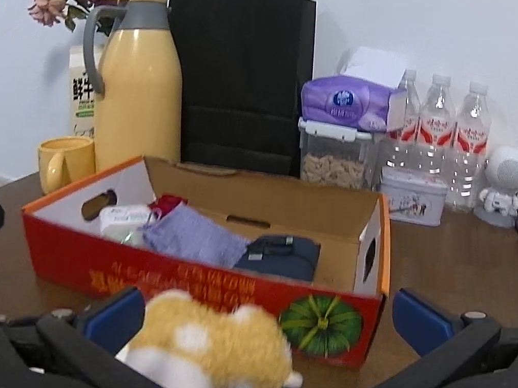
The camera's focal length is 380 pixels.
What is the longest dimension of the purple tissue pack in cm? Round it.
Estimated 16 centimetres.
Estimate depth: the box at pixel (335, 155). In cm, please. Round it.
55 centimetres.
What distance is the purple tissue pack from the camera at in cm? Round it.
Around 51 centimetres.
